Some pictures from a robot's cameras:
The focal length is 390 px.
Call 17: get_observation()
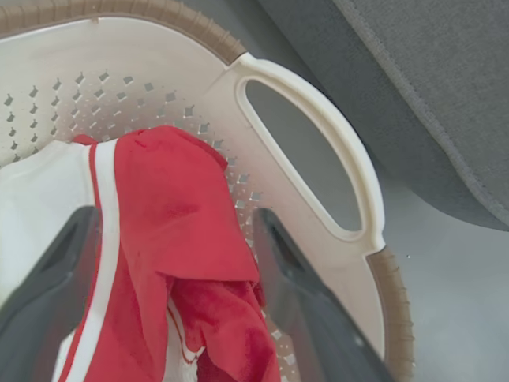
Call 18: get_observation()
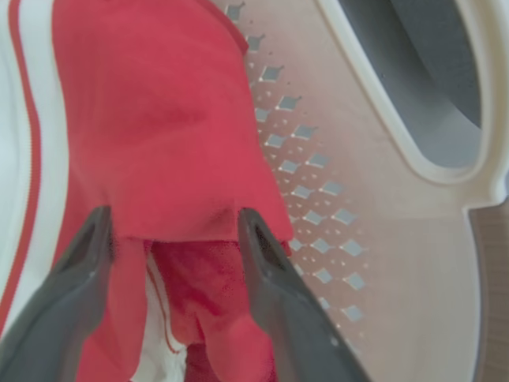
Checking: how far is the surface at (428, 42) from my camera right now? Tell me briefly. Approximately 27.0 centimeters.
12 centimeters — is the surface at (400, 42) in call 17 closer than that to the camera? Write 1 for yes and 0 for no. 0
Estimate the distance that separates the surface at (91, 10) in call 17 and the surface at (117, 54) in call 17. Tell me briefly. Somewhere around 2.7 centimeters.
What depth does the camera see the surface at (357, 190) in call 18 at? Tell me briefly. Roughly 14.4 centimeters.
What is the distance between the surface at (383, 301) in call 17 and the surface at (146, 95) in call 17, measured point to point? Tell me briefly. Around 16.2 centimeters.
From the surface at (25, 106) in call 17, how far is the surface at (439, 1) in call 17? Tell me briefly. It comes to 26.0 centimeters.
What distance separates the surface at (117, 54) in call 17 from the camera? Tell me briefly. Around 19.3 centimeters.
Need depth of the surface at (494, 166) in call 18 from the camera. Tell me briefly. About 11.5 centimeters.
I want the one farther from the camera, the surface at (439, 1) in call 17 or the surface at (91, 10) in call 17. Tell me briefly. Looks like the surface at (439, 1) in call 17.
